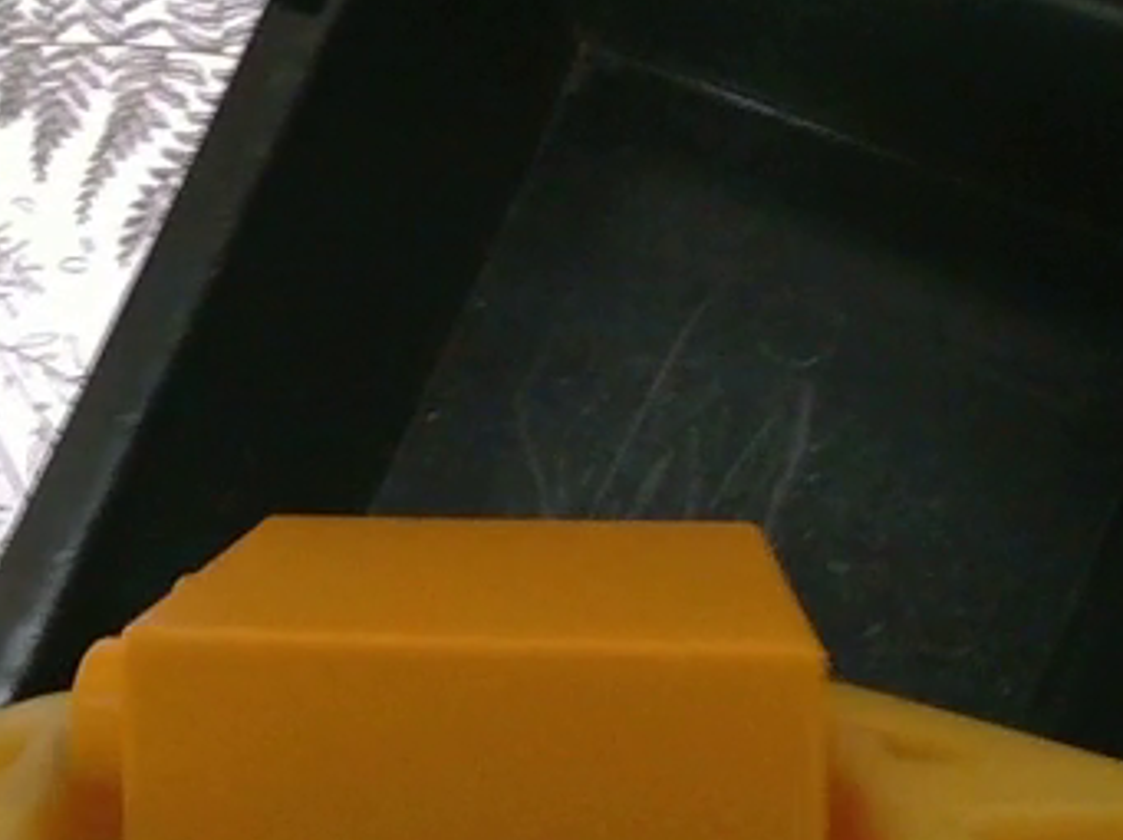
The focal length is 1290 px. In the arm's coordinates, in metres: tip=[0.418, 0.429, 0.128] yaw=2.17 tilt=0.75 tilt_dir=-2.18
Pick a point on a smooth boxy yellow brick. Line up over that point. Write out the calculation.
Smooth boxy yellow brick: at (452, 739)
Spot straight below the gripper: (447, 746)
Gap right in the image ≈ 0.008 m
Gap up in the image ≈ 0.003 m
Image right, in the arm's axes = (cos(yaw), sin(yaw)) = (cos(2.17), sin(2.17)) = (-0.564, 0.826)
Image up, in the arm's axes = (-sin(yaw), cos(yaw)) = (-0.826, -0.564)
Move = gap right × image right + gap up × image up = 0.008 × (-0.564, 0.826) + 0.003 × (-0.826, -0.564) = (-0.007, 0.005) m
New position = tip + move = (0.418, 0.429) + (-0.007, 0.005) = (0.411, 0.434) m
Length of the move = √((-0.007)² + 0.005²) = 0.009 m
Lined up already (within 0.02 m)? 0.009 < 0.02, so yes
